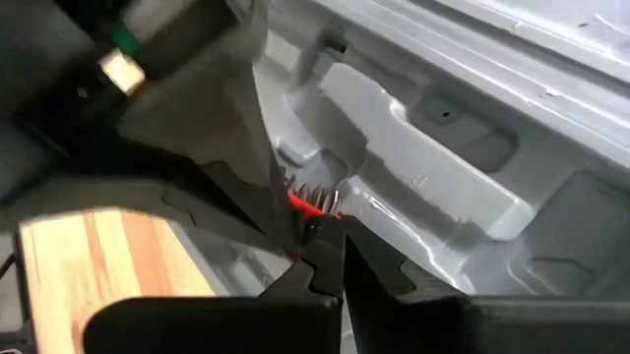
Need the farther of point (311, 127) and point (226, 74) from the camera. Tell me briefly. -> It's point (311, 127).
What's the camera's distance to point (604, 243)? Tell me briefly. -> It's 9.2 cm away.
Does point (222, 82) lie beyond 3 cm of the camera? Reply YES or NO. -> YES
